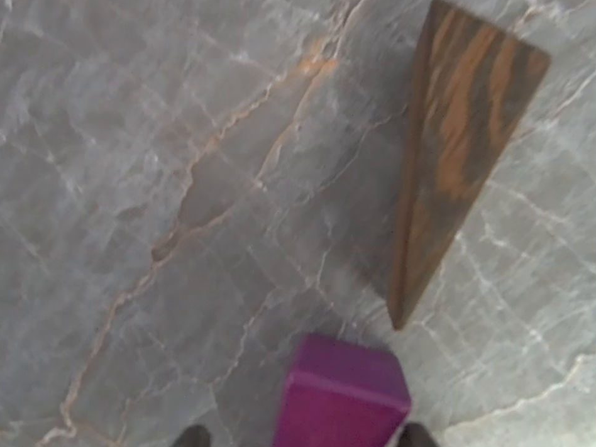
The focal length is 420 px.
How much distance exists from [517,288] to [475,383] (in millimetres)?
26

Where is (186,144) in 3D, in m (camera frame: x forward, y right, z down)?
(0.122, -0.032, -0.022)

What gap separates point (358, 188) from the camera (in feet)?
0.381

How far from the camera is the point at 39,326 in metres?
0.130

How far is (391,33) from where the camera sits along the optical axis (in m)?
0.114

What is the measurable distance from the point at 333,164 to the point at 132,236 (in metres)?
0.062

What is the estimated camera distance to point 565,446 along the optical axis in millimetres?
110

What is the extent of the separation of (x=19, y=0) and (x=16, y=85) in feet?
0.081

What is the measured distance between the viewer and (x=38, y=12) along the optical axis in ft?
0.419

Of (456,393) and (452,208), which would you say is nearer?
(452,208)

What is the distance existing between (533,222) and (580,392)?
42 mm

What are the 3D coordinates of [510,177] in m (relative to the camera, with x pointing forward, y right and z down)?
(0.111, 0.055, -0.011)

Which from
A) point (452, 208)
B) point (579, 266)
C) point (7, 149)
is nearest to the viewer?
point (452, 208)

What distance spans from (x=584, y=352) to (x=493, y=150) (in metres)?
0.060

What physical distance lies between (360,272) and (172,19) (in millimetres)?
87

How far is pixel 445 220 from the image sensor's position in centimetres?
8.7

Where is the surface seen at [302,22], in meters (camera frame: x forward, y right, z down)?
(0.117, 0.001, -0.053)

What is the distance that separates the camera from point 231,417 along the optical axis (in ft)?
0.402

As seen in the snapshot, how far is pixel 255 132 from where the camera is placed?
0.120 meters

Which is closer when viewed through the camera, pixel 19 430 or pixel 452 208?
pixel 452 208

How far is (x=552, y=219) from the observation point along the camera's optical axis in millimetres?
109

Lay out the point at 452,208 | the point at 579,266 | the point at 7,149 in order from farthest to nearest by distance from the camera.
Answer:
1. the point at 7,149
2. the point at 579,266
3. the point at 452,208

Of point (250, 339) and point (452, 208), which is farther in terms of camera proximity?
point (250, 339)
